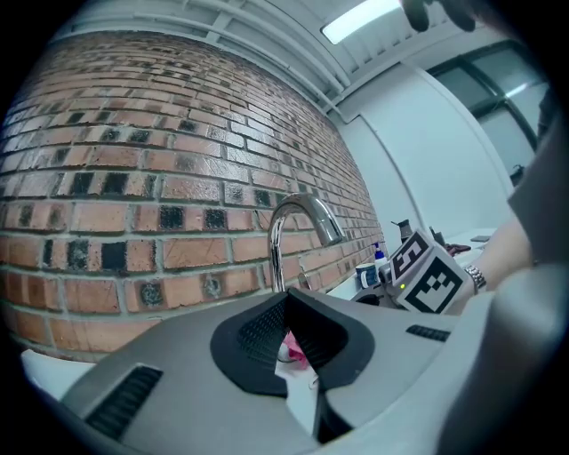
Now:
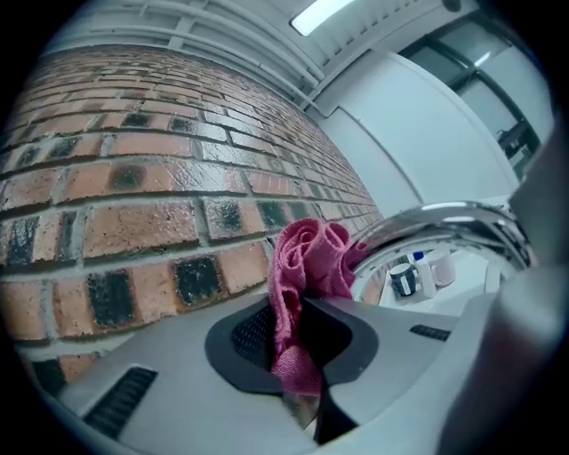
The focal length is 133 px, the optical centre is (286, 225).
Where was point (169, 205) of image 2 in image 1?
[207, 182]
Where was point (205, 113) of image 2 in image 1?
[232, 123]
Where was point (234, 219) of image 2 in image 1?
[238, 196]
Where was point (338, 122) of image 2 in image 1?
[356, 129]
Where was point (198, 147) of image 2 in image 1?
[225, 150]
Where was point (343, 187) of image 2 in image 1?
[337, 190]
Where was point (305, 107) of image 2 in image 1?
[327, 110]
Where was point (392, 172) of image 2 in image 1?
[397, 186]
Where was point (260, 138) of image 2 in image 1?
[268, 144]
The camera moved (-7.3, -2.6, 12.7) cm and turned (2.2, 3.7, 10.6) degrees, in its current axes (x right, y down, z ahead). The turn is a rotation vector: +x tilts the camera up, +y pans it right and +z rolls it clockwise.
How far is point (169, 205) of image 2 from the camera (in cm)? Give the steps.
Match in image 1: (207, 182)
Lens distortion: too large to triangulate
Estimated depth ≈ 11.1 cm
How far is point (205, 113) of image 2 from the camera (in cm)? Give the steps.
Match in image 1: (232, 123)
Lens distortion: too large to triangulate
Estimated depth ≈ 20.8 cm
